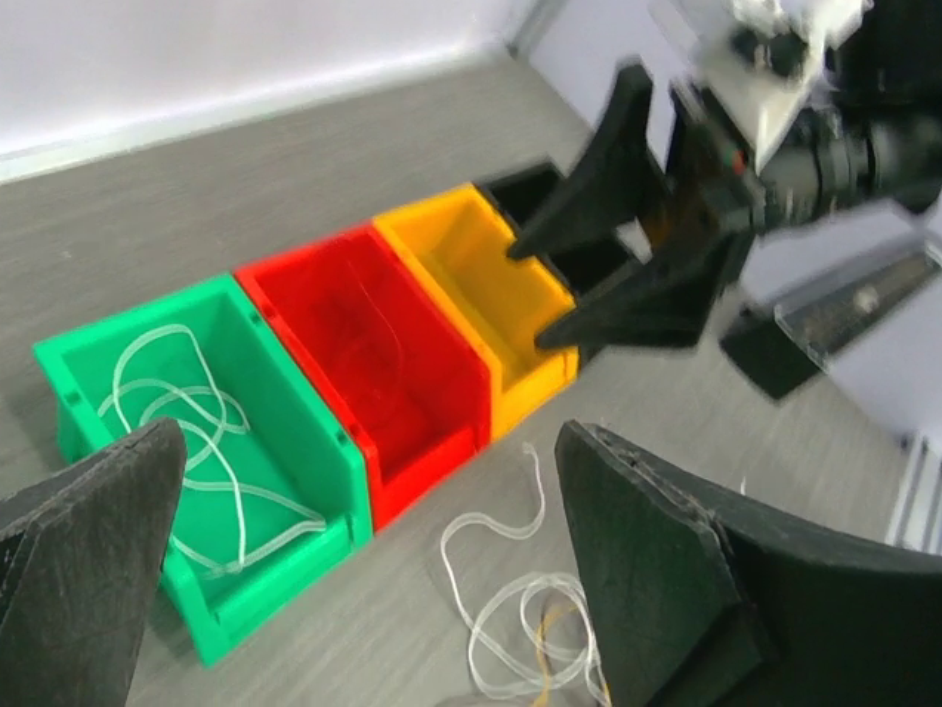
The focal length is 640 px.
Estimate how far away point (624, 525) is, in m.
0.109
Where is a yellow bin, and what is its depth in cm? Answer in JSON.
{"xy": [499, 296], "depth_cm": 55.5}
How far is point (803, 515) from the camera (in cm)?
62.7
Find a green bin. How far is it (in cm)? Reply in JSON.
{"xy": [293, 459], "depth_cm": 40.7}
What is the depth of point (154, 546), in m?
0.127
